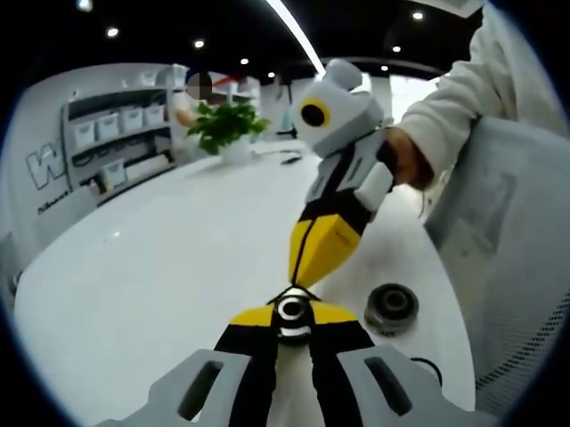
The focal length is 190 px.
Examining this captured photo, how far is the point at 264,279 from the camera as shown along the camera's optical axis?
175 millimetres

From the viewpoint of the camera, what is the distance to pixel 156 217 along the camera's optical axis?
0.35 meters

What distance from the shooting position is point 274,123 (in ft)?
14.77

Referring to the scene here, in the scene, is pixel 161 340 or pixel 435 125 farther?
pixel 435 125

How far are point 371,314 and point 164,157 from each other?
2.87 metres

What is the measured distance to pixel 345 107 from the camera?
0.13 m

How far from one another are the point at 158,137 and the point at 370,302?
3.03 m

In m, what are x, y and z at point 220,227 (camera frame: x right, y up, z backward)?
(-0.106, -0.012, -0.279)

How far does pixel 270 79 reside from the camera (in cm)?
404.6

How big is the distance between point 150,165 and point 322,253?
8.850ft

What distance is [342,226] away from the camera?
4.36 inches

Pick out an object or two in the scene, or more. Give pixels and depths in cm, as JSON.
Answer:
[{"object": "metal wheel", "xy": [293, 310], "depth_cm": 12.3}]

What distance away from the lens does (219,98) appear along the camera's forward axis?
2809mm

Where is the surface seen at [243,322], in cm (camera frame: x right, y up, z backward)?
(-2.2, -5.1, -8.1)

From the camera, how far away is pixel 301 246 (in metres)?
0.13

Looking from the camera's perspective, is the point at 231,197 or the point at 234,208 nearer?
the point at 234,208

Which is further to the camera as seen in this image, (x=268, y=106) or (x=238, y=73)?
(x=268, y=106)

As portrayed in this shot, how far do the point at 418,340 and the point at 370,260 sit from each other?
3.98 inches
